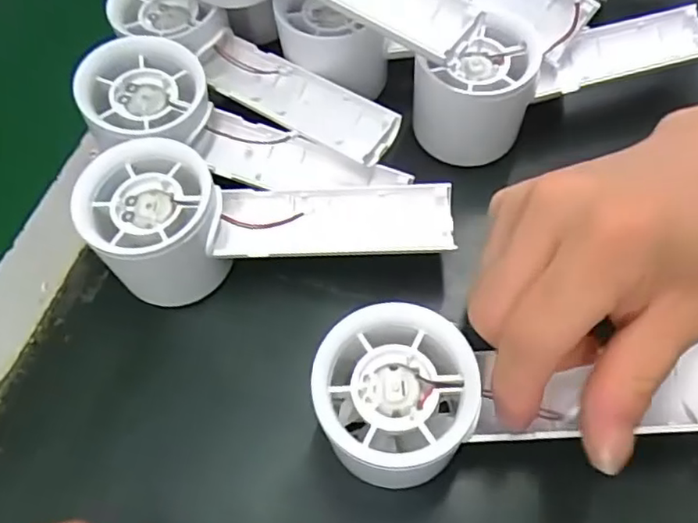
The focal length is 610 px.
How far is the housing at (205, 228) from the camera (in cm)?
27.6
